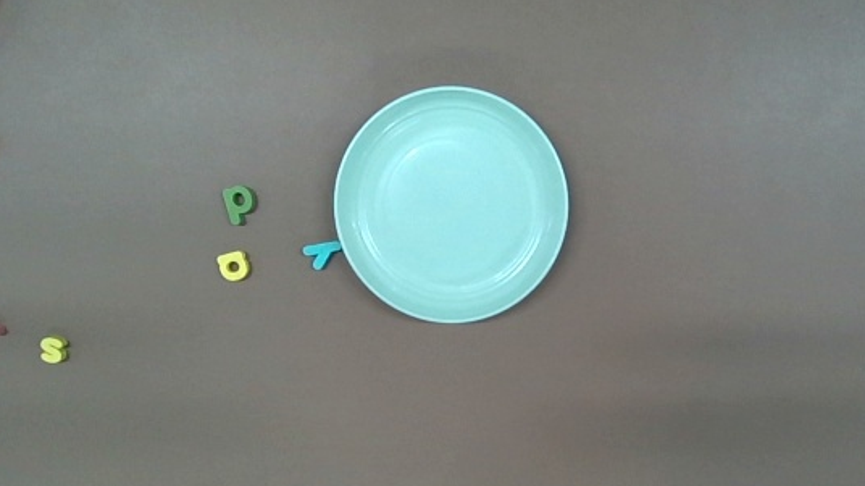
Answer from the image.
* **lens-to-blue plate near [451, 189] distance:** 54.5 cm
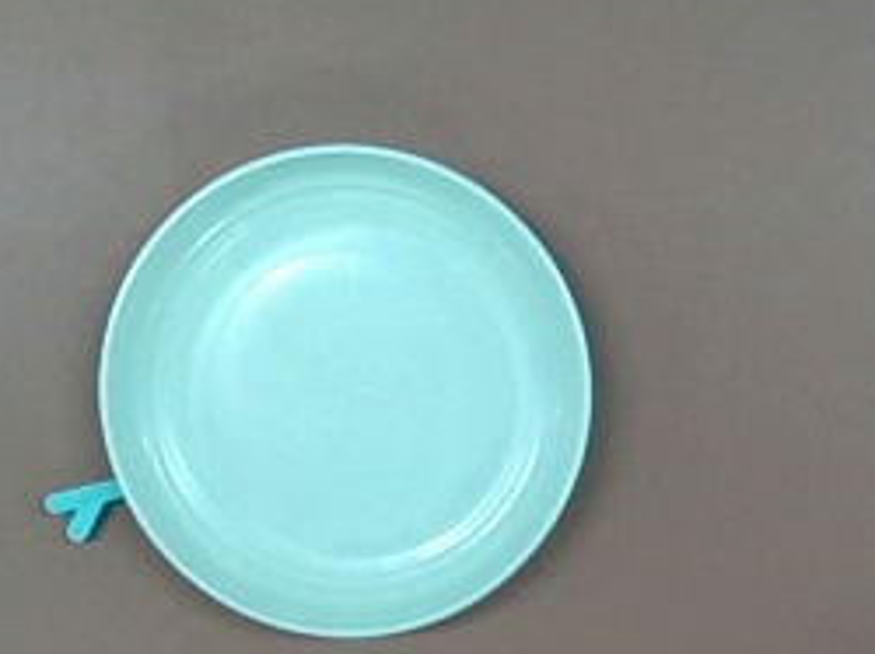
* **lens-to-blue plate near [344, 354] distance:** 56.2 cm
